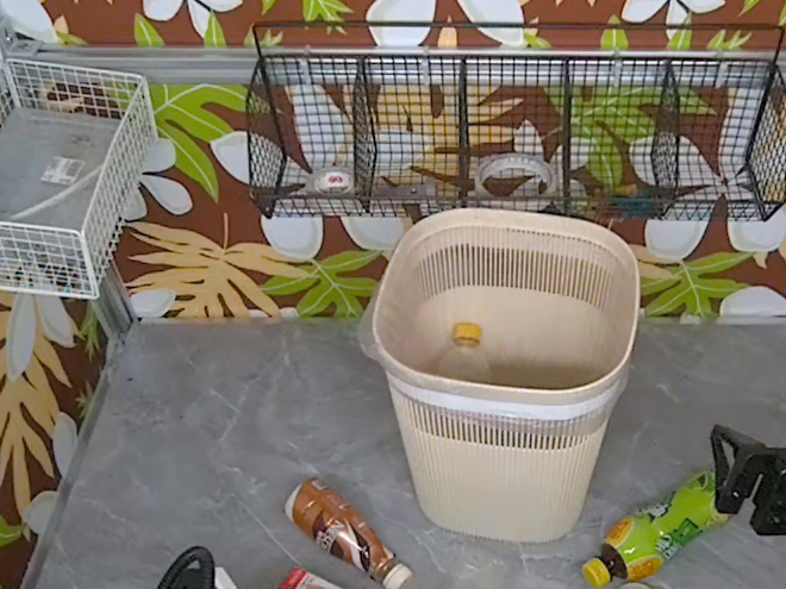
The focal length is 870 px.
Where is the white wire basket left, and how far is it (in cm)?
(23, 176), 86.3 cm
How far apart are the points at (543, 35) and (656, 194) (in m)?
0.209
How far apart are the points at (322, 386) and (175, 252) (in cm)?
26.8
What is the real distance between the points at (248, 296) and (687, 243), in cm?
61.4
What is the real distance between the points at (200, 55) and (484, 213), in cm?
36.0
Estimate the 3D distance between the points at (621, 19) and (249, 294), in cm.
62.2
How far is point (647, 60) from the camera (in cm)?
91.9
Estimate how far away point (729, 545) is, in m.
1.010
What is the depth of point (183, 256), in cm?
117.1
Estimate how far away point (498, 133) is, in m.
0.992
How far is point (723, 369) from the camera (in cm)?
120.9
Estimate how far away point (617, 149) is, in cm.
103.0
